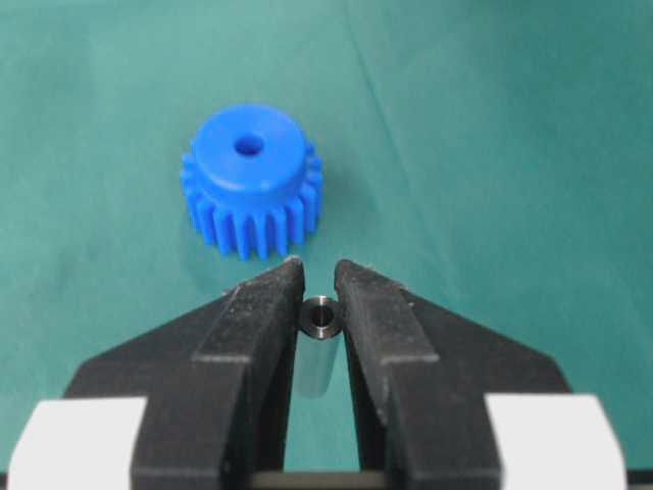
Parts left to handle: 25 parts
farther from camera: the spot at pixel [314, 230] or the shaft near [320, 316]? spot at pixel [314, 230]
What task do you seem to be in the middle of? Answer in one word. Assembly
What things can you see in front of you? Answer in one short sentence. I can see a blue plastic gear, a small metal shaft, and black and white gripper fingers over a green surface.
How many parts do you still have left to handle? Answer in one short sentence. I have 25 parts left to handle.
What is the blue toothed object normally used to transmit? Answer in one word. Motion
